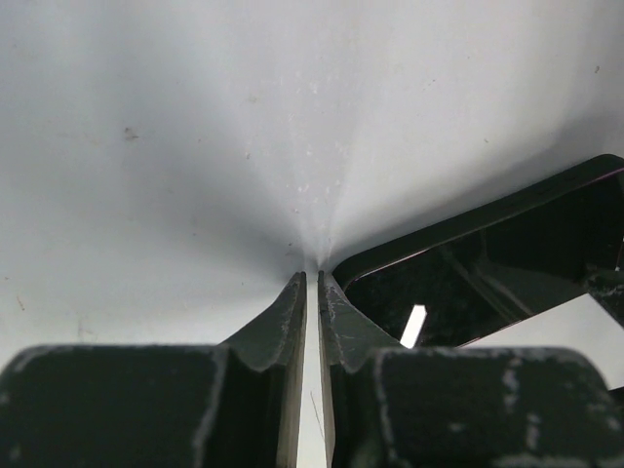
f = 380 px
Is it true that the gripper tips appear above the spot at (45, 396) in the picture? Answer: yes
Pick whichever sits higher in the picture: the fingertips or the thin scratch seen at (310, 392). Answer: the fingertips
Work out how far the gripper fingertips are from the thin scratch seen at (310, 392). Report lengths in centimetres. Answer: 6.6
